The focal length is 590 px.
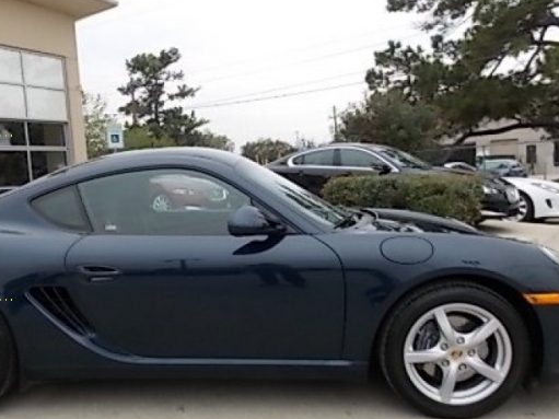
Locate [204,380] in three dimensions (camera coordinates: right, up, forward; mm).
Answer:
(-429, -970, 3255)

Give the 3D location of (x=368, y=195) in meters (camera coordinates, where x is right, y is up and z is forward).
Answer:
(1.23, 0.19, 8.46)

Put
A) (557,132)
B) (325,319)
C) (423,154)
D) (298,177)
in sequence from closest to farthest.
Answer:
(325,319)
(298,177)
(423,154)
(557,132)

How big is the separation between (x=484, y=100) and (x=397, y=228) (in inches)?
916

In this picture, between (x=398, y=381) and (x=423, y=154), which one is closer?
(x=398, y=381)

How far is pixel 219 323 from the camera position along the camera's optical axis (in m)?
2.84

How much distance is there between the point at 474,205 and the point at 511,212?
2.07 meters

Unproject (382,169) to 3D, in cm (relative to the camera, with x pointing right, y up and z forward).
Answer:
(172, 67, 1024)

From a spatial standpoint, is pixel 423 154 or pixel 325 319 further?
pixel 423 154

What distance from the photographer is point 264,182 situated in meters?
3.21

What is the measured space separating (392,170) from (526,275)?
7.39 m

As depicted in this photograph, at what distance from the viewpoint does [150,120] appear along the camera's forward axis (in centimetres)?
5133

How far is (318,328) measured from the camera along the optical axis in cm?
285

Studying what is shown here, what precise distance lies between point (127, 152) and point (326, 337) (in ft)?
5.07

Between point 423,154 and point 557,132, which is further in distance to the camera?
point 557,132

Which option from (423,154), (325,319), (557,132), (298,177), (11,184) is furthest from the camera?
(557,132)

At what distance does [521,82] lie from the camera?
83.0ft

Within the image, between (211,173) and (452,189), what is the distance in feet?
18.4

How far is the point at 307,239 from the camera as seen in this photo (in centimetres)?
292

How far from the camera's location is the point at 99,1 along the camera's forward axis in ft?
53.0

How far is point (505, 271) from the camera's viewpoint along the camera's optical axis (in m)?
2.86

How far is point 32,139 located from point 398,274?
14851mm

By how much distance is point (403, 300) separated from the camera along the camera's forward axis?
9.39ft
